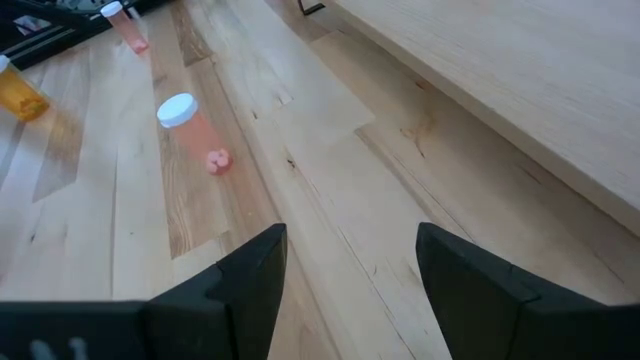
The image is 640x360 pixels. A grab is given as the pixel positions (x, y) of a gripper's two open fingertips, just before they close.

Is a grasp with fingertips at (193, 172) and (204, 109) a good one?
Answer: Yes

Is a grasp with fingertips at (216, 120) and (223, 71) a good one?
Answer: No

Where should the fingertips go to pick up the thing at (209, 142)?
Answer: [[171, 157], [226, 119]]

